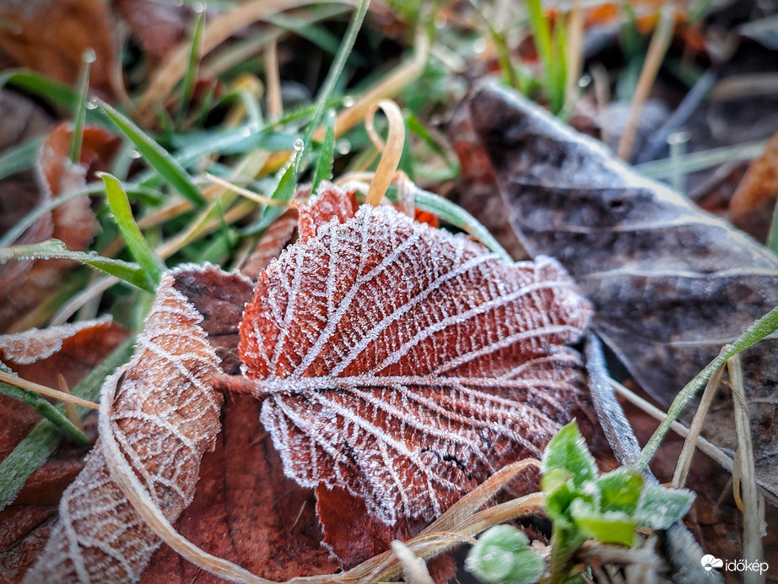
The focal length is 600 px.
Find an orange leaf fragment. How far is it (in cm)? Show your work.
Position in the image: (407, 359)
Opposite edges: (240, 333), (582, 381)
Size in the image = sqrt((582 - 240)^2 + (381 - 333)^2) = 345 px
Real size: about 5.7 cm
Depth = focal length * real size / size in the image = 600 * 5.7 / 345 = 9.9 cm
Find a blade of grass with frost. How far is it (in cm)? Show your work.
Position in the image: (453, 218)
Opposite edges: (392, 186), (512, 258)
Size in the image = sqrt((512 - 392)^2 + (258 - 186)^2) = 140 px
Real size: about 2.8 cm
Depth = focal length * real size / size in the image = 600 * 2.8 / 140 = 12.0 cm
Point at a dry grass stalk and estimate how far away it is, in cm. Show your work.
Position in the image: (695, 431)
Opposite edges: (675, 487), (720, 367)
Size in the image = sqrt((720 - 675)^2 + (487 - 367)^2) = 128 px
Real size: about 2.1 cm
Depth = focal length * real size / size in the image = 600 * 2.1 / 128 = 9.8 cm
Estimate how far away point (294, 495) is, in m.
0.101
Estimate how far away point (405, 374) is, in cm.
10.1
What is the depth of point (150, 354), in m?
0.097
